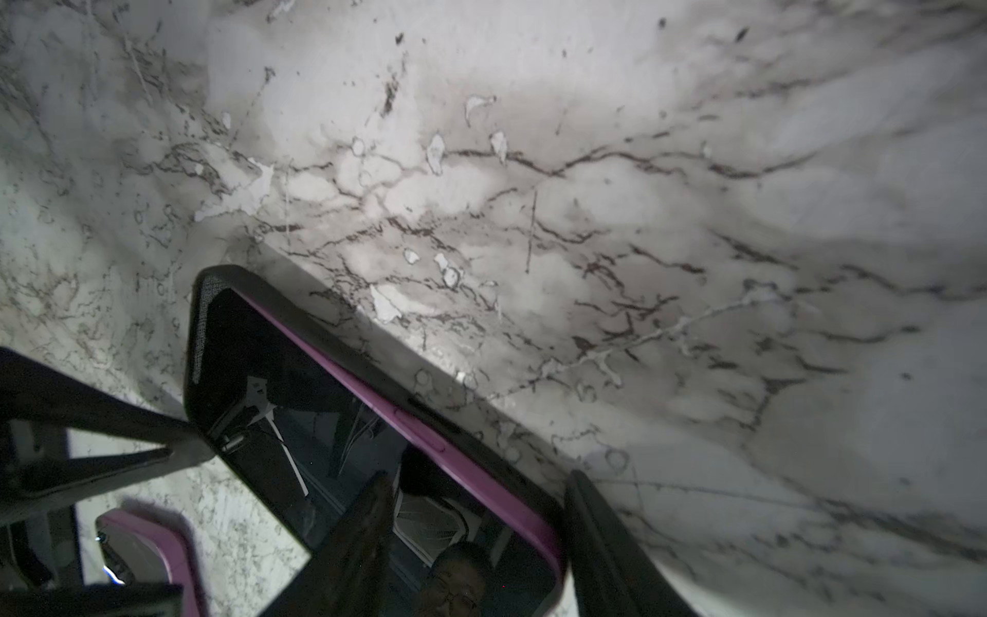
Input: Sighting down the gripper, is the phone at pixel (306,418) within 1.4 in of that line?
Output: Nope.
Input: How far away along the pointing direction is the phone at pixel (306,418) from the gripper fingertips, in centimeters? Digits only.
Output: 2.7
